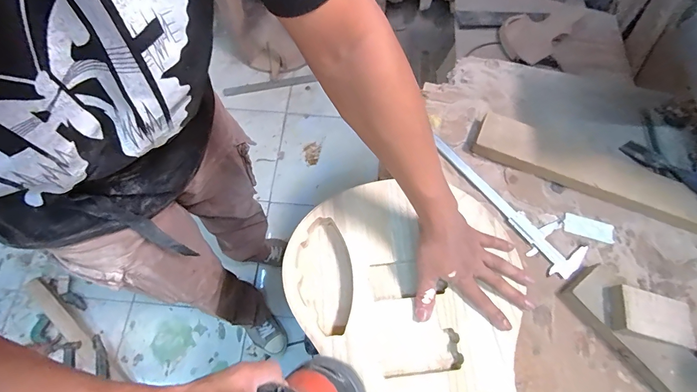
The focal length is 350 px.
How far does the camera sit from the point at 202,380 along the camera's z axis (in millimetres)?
314

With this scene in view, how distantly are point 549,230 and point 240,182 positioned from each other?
22.82 inches

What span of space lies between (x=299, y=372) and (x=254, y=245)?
74.5cm

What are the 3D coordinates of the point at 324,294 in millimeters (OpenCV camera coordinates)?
(-34, 143, 513)

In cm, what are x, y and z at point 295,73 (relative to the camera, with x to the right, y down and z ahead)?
(-22.4, -52.1, 150.4)

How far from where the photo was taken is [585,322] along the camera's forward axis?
0.503 m

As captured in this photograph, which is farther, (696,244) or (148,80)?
(696,244)

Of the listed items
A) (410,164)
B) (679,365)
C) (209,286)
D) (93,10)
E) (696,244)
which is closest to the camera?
(93,10)

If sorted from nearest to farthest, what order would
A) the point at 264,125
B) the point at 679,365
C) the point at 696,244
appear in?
the point at 679,365 → the point at 696,244 → the point at 264,125

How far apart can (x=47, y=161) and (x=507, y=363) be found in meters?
0.524

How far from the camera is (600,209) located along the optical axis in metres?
0.568

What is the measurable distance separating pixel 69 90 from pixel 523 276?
1.724 feet

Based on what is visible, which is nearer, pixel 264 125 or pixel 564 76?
pixel 564 76

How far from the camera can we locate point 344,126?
1408mm

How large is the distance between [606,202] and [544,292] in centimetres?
18.5

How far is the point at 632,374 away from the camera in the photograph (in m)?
0.479

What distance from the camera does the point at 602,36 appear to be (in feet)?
3.863

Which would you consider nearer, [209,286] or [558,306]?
[558,306]

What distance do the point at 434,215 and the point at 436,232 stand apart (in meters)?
0.023

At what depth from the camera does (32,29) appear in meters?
0.201

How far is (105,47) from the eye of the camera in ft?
0.753

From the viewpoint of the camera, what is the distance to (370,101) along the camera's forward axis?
0.321 m

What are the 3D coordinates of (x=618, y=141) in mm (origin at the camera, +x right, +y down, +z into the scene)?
(469, -95, 615)
